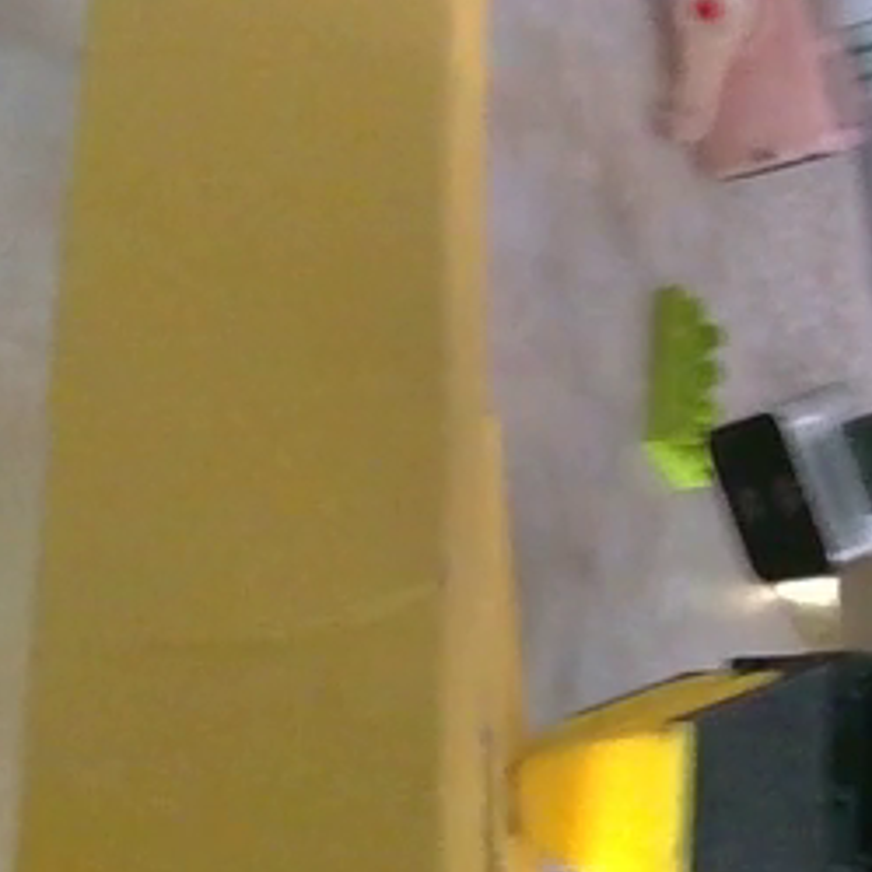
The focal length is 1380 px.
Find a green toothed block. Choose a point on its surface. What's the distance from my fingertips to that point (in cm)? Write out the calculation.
Where the fingertips would meet: pixel (594, 861), depth ≈ 9.4 cm
Green toothed block: pixel (688, 337), depth ≈ 46.8 cm
Ahead = object depth - fingertip depth = 46.8 - 9.4 = 37.4 cm
Right of the fingertips ≈ 3.5 cm
Down from the fingertips ≈ -4.1 cm
Total distance = √(ahead² + right² + down²) = √(37.4² + 3.5² + (-4.1)²) = 37.8 cm
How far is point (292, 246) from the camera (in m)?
0.108
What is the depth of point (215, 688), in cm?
10.1
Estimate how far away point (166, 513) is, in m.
0.106
